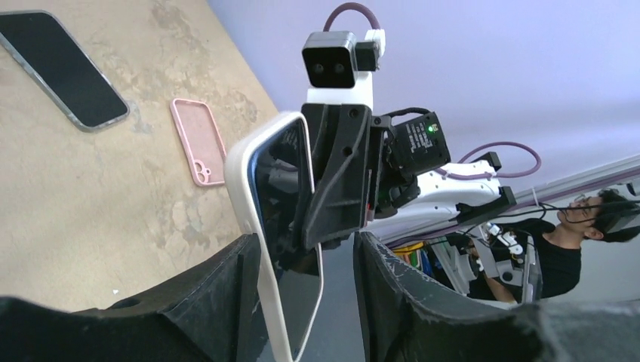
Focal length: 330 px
1. gap between jaw tips and the phone at pixel 36,41? Reply in plain English.
Straight-line range from the fingertips to the phone at pixel 36,41: 0.45m.
2. how far left or right do the fingers have to go to be in line with the white case at pixel 238,156
Answer in a sentence.
Laterally, the white case at pixel 238,156 lies away from the gripper tips by 0.03m to the left.
